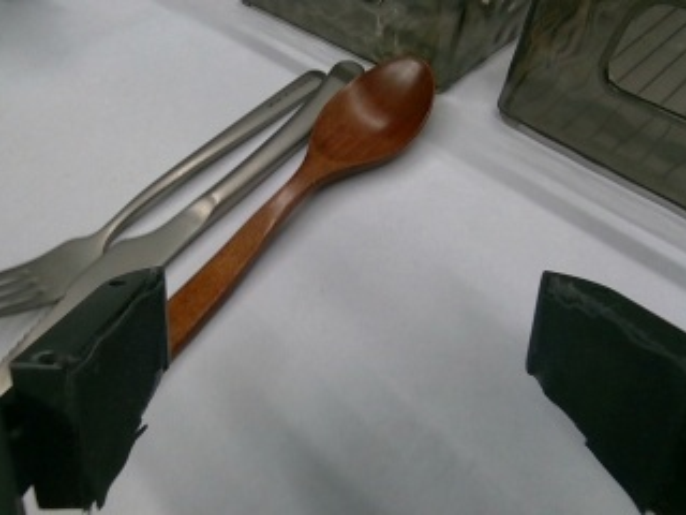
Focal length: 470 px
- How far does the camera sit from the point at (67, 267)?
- 15.7cm from the camera.
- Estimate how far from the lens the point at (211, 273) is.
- It's about 15.2cm away.
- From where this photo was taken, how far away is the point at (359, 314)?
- 15.0cm, roughly.
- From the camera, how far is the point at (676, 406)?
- Roughly 6.7cm.
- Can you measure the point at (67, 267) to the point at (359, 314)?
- 10.4cm
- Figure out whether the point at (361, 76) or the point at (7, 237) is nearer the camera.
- The point at (7, 237) is nearer.
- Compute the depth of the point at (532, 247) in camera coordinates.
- The point at (532, 247) sits about 16.6cm away.
